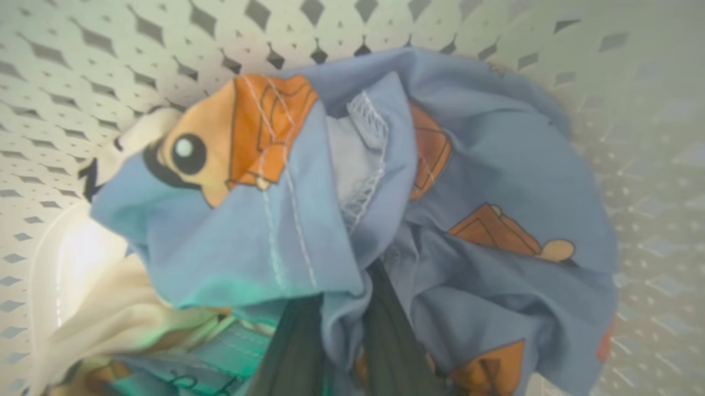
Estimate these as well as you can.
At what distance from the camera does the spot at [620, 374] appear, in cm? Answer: 12.7cm
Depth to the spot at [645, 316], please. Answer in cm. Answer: 12.4cm
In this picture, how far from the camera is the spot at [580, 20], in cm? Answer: 8.6cm
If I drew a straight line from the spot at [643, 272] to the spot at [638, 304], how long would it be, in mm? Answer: 17mm
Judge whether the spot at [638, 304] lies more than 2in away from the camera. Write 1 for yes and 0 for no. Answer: 1
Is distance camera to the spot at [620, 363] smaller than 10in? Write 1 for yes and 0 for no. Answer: 1
